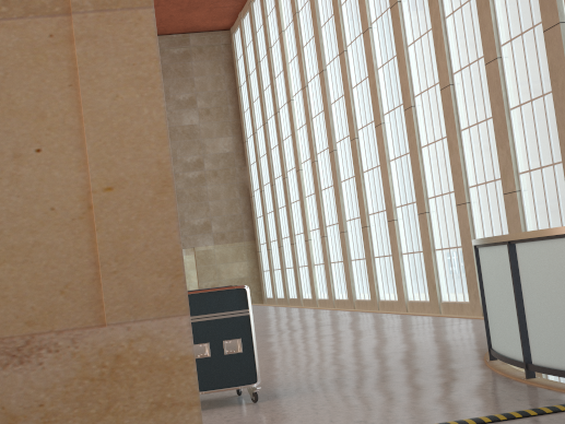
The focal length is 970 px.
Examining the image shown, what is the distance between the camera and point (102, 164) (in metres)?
6.28

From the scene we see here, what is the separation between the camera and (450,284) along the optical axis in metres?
30.6

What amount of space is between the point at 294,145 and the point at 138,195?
138 ft

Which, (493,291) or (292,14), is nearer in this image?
(493,291)

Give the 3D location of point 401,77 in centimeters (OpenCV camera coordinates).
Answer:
(395, -450, 3242)

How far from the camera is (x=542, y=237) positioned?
10880 millimetres

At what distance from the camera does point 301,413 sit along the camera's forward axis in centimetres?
1121

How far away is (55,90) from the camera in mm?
6291

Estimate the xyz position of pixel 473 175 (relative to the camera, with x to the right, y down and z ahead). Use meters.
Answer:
(5.47, -1.05, 28.00)

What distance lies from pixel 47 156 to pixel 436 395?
6.67 metres

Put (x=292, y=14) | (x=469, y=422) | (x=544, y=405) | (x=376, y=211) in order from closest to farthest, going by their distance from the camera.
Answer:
1. (x=469, y=422)
2. (x=544, y=405)
3. (x=376, y=211)
4. (x=292, y=14)

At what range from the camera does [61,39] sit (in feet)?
20.8

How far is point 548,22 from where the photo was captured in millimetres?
22640

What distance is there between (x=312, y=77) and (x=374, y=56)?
9287 mm

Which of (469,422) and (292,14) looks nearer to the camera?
(469,422)

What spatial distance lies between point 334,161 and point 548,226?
18067 millimetres

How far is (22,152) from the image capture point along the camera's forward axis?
20.4 feet

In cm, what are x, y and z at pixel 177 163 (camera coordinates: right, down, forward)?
(-662, -307, 6069)

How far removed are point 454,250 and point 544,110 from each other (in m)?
7.50

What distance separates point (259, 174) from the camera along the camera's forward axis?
57.7 m

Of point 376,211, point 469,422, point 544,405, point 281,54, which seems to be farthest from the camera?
point 281,54

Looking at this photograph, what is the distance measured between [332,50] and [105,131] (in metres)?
34.8

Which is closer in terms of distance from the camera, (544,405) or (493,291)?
(544,405)
